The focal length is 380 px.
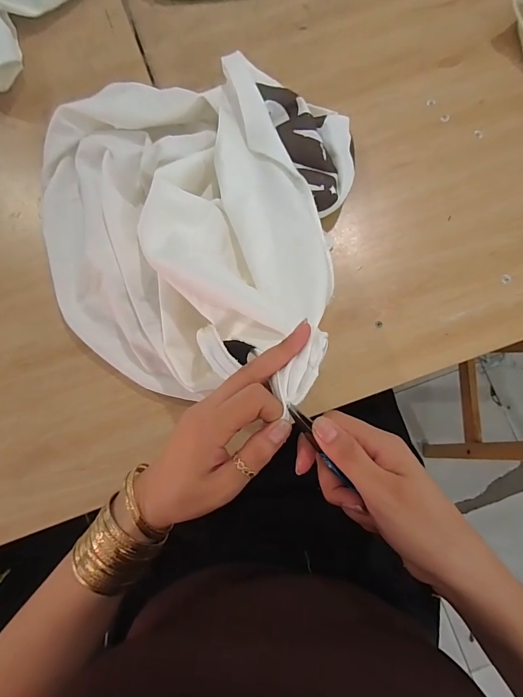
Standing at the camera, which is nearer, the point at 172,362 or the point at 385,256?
the point at 172,362

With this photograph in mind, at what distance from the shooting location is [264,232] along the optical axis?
1.176ft

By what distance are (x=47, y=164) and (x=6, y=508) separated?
40.2cm

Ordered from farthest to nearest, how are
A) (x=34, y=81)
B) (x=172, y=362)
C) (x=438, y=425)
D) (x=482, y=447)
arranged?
(x=438, y=425)
(x=482, y=447)
(x=34, y=81)
(x=172, y=362)

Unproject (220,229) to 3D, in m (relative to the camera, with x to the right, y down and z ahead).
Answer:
(-0.041, -0.119, 0.376)

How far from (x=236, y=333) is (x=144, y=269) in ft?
0.43

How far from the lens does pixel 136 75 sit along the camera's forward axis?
489mm

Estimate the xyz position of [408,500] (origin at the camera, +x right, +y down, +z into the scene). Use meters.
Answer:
(0.082, 0.084, 0.212)

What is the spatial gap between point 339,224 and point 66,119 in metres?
0.34

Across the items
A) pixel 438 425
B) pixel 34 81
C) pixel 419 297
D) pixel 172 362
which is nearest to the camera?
pixel 172 362

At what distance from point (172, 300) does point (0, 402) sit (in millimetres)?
253

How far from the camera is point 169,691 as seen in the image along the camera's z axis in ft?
0.90

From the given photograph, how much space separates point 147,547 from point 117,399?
0.646ft

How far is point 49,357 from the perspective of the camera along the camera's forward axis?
1.461 ft

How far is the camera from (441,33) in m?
0.48

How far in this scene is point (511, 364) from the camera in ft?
3.95

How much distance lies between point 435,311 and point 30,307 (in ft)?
1.58

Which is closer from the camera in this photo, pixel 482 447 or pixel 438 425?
pixel 482 447

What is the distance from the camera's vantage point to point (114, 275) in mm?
395

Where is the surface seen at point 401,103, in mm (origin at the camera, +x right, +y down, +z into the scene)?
(173, -304, 471)

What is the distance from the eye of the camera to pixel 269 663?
0.29 meters

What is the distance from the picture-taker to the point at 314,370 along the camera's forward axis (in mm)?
253
